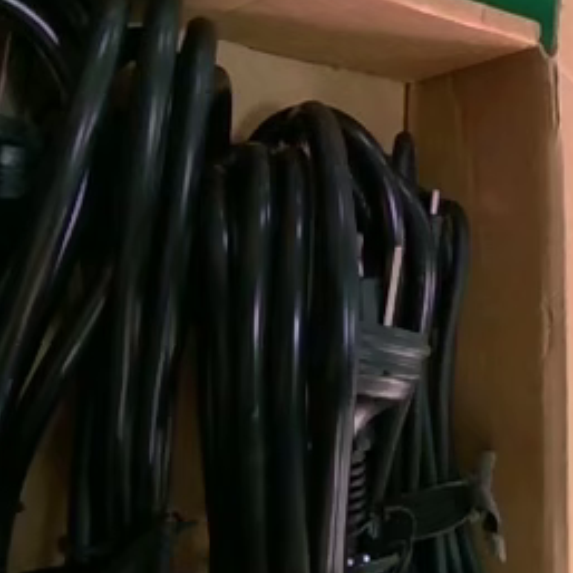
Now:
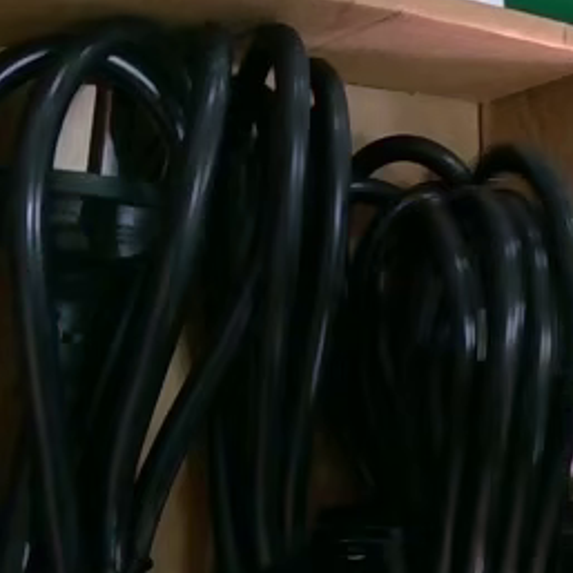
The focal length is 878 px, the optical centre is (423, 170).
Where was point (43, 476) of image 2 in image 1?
out of view
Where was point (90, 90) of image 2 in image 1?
out of view
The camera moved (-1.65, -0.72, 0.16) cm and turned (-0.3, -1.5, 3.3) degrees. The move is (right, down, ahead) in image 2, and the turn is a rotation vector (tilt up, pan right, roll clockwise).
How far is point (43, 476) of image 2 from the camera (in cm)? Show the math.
Match in image 1: out of view, so can't triangulate
Estimated depth ~ 15.1 cm
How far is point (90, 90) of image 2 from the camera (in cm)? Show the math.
Match in image 1: out of view, so can't triangulate
Estimated depth ~ 16.4 cm
